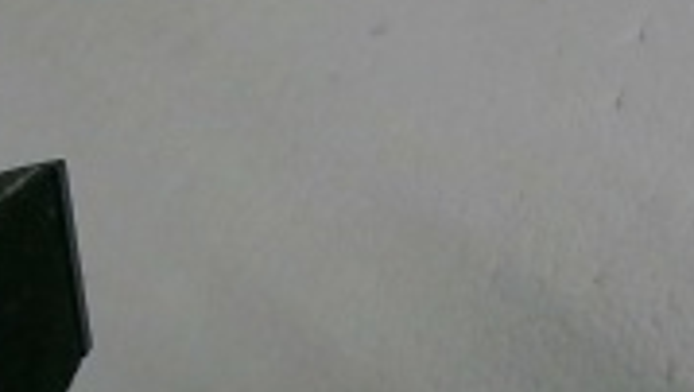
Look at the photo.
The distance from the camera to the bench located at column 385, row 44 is 7 inches.
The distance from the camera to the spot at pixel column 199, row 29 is 8 inches.
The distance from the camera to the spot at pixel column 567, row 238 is 6 inches.
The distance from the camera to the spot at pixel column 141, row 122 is 7 inches.
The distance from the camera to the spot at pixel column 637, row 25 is 7 inches.
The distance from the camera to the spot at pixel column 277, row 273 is 6 inches.
